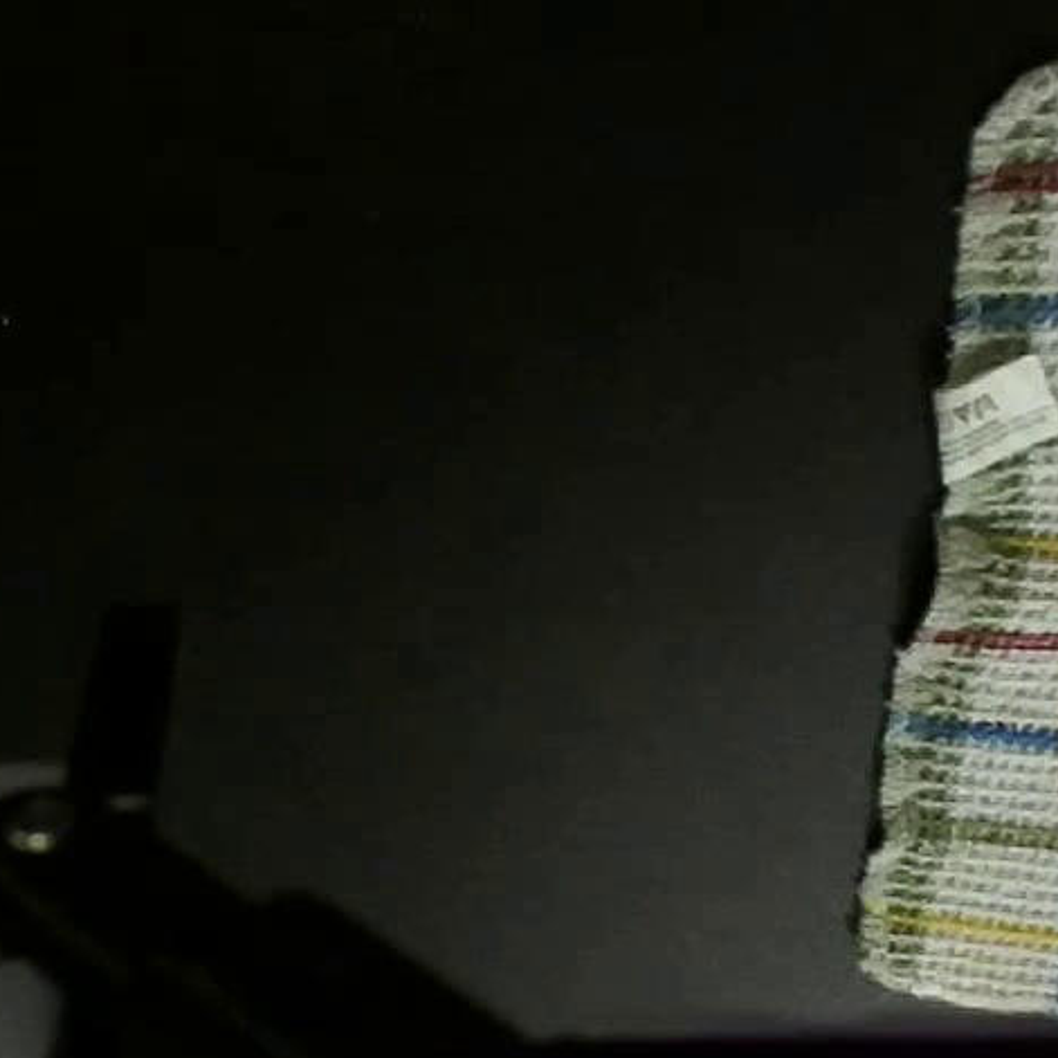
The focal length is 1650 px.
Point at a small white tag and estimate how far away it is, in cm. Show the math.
Position in the image: (1000, 418)
Edges: (939, 441), (1049, 395)
Span in pixels = sqrt((1049 - 939)**2 + (441 - 395)**2) = 119 px
Actual span ~ 2.6 cm
Distance = focal length * actual span / span in pixels = 1650 * 2.6 / 119 = 36.1 cm
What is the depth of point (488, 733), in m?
0.451
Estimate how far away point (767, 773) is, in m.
0.435
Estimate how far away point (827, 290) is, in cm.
38.6
